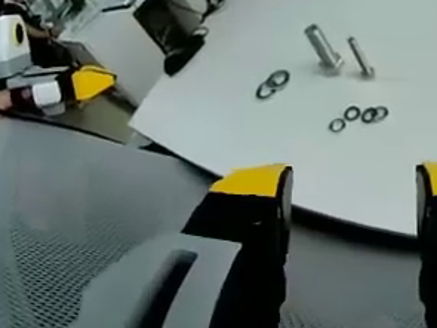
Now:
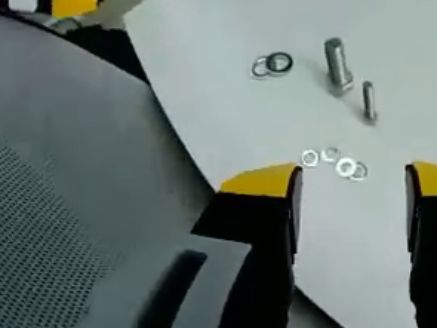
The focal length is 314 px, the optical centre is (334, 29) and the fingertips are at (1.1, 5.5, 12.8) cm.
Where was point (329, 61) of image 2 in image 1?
[315, 47]
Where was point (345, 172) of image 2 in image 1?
[369, 120]
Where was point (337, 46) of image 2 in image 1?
[314, 29]
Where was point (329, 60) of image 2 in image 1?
[315, 45]
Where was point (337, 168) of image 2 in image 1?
[360, 120]
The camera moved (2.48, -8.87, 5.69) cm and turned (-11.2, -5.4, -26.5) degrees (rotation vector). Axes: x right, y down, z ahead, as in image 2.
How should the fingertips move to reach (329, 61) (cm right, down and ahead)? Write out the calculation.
Same point in image 1: (315, 47)
Lens distortion: small
Corrected for the turn = (315, 47) rotated by (11.2, 5.4, 26.5) degrees = (352, -16)
Parallax in y = -16 - 61 = -77 px
Pixels from centre = -16 - 29 = -45 px
Depth = (focal length * move down - pixels from centre * move ahead) / parallax = (314 * (-8.87) - (-45) * 5.69) / (-77) = (-2785.18 - (-256.05)) / (-77) = -2529.13 / (-77) = 32.8 cm
Right of the camera = (x - centre x) * depth / focal length = (329 - 334) * 32.8 / 314 = -0.5 cm
Down from the camera = (y - centre y) * depth / focal length = (61 - 29) * 32.8 / 314 = 3.3 cm
From the fingertips = (right, down, depth) - fingertips = (-0.5, 3.3, 32.8) - (1.1, 5.5, 12.8) = (-1.6, -2.2, 20.0) cm
Between the fingers? no
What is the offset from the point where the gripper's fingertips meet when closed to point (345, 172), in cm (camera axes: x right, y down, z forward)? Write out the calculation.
Same point in image 1: (369, 120)
Lens distortion: too large to triangulate
Depth: about 27.5 cm
Right of the camera: about 1.1 cm
Down from the camera: about 13.6 cm
From the fingertips = (right, down, depth) - fingertips = (1.1, 13.6, 27.5) - (1.1, 5.5, 12.8) = (0.0, 8.1, 14.7) cm
Between the fingers? no
